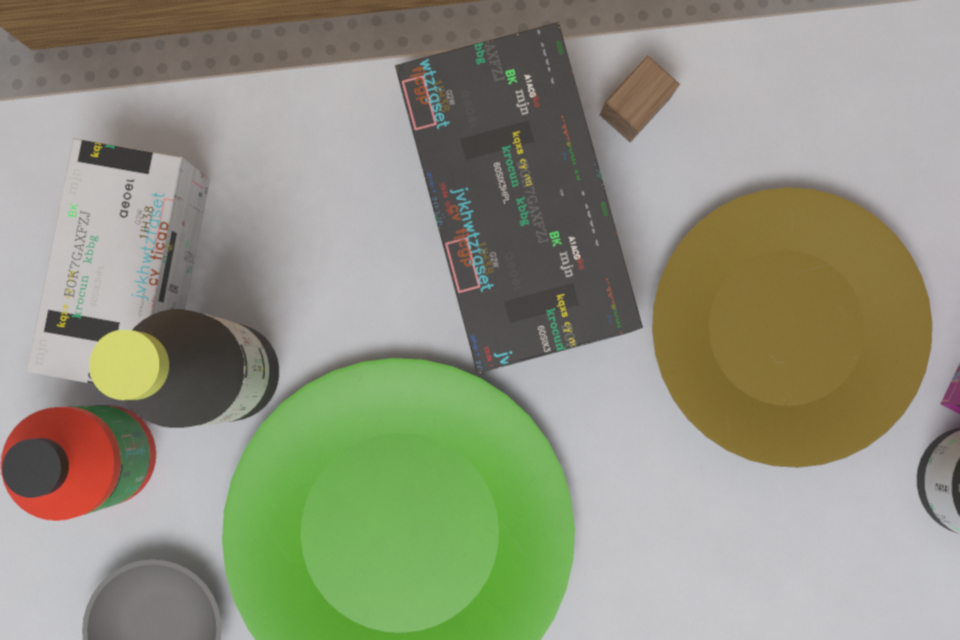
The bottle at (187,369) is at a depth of 58.6cm.
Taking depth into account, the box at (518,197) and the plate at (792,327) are 19.4cm apart.
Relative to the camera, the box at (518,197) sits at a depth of 70.6cm.
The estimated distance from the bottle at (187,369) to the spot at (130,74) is 93.6cm.
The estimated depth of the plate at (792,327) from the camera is 76.5cm.
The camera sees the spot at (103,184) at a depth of 69.8cm.
